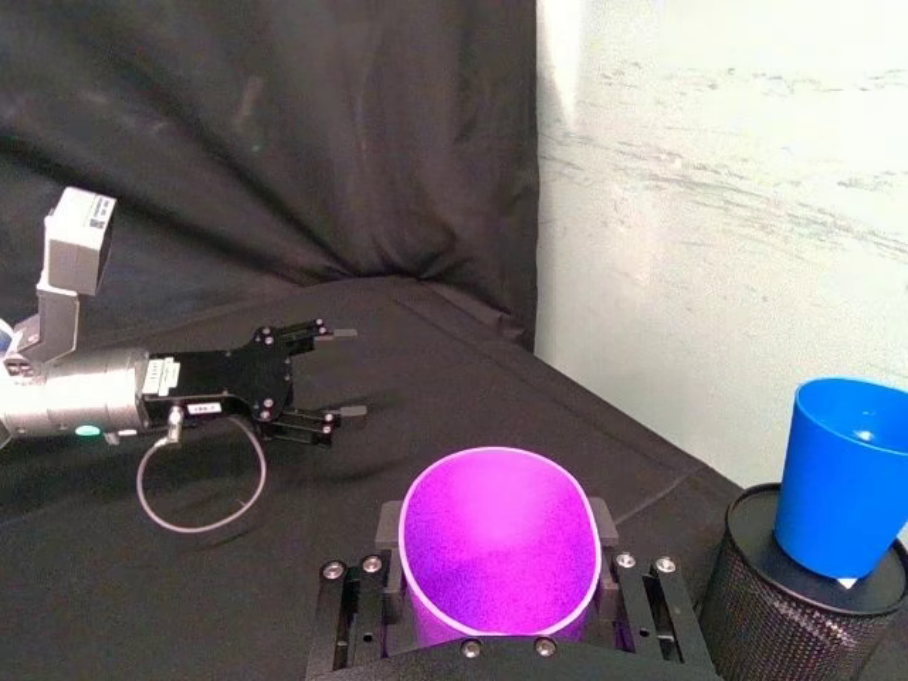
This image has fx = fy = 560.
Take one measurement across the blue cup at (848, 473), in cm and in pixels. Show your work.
Actual span: about 9.6 cm
Opposite edges: (832, 576), (863, 381)
Span in the image = sqrt((863 - 832)^2 + (576 - 381)^2) = 197 px
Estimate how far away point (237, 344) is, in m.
0.702
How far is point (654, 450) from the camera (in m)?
0.504
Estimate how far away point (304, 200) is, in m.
0.785
